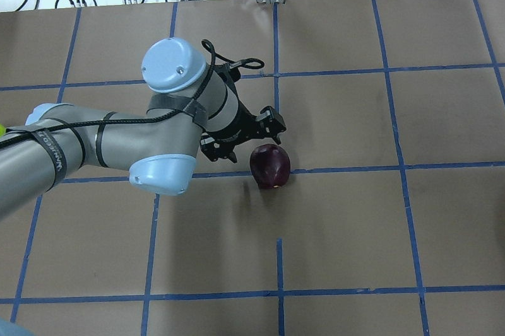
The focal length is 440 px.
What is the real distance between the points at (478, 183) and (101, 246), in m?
0.73
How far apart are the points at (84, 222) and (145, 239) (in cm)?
13.2
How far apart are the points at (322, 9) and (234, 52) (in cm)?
23.8
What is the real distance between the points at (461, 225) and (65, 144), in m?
0.68
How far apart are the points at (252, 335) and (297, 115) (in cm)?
45.3
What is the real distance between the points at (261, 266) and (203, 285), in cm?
11.0
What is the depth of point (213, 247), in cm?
82.9
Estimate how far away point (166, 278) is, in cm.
80.4
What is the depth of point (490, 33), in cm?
99.5
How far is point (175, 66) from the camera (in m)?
0.54
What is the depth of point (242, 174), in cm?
88.5
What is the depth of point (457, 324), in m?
0.75
